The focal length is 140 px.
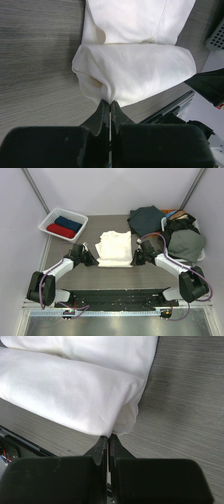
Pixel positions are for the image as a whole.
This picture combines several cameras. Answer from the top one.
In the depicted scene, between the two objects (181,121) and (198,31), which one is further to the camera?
(181,121)

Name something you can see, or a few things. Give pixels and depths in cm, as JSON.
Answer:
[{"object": "roll", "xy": [140, 71], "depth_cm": 17.3}]

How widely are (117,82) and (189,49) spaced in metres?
0.387

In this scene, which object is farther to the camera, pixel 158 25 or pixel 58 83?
pixel 158 25

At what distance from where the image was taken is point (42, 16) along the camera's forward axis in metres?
0.126

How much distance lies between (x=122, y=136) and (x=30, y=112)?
158 millimetres

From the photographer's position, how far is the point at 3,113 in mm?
137

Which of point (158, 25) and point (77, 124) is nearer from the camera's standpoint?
point (77, 124)

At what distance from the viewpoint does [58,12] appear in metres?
0.134

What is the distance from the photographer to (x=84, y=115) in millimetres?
221

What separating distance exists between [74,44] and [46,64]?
39 mm

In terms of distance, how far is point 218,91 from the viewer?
0.928 ft

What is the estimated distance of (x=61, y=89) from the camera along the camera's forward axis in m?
0.172

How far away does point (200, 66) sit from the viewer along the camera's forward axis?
61.7cm

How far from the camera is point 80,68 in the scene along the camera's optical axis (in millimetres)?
153

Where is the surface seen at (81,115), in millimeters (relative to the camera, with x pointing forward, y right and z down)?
(217, -48, 50)

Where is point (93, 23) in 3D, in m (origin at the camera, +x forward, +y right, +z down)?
(0.160, -0.021, -0.070)

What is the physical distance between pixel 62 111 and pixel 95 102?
6.2 centimetres
